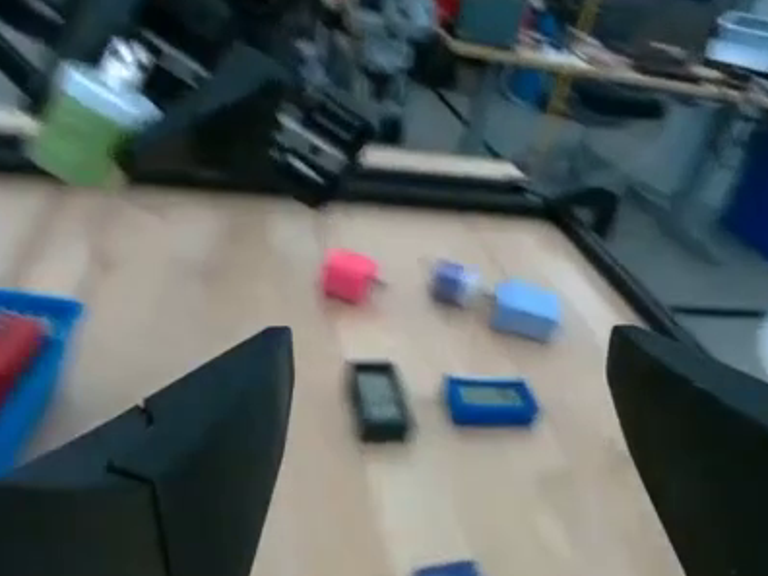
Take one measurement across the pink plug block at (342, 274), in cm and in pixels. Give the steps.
Physical span ≈ 4.2 cm
Opposite edges: (323, 268), (370, 283)
Apparent span = √((370 - 323)² + (283 - 268)²) = 49 px
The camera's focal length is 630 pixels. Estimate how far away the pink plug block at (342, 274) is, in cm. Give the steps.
Depth = focal length · physical span / apparent span = 630 · 4.2 / 49 = 54.0 cm
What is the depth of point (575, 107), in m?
2.994
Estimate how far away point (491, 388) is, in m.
0.446
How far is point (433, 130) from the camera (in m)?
3.403
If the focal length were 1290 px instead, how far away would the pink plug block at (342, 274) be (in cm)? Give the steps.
Depth = focal length · physical span / apparent span = 1290 · 4.2 / 49 = 110.6 cm
